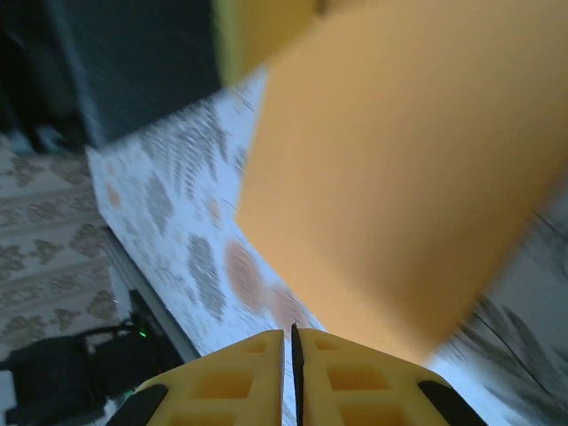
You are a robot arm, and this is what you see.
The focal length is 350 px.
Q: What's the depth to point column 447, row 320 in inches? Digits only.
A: 3.6
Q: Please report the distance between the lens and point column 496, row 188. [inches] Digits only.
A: 2.9
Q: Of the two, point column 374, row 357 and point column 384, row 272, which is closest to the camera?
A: point column 374, row 357
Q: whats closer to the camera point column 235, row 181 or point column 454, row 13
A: point column 454, row 13
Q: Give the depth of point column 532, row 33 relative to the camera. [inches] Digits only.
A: 2.5
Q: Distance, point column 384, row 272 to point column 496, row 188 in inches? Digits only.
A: 1.7
